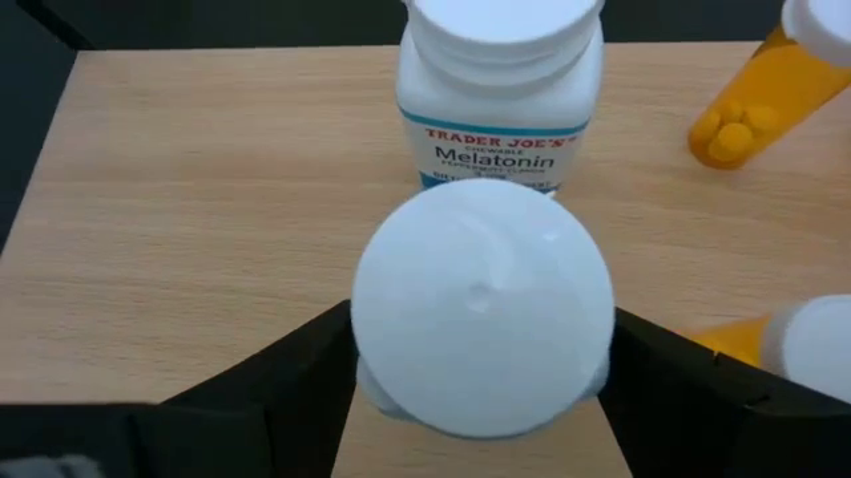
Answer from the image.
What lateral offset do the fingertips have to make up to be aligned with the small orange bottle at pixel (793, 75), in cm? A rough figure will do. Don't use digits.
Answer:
eight centimetres to the right
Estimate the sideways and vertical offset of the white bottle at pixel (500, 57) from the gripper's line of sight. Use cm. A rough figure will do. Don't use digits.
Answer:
zero centimetres to the right, six centimetres up
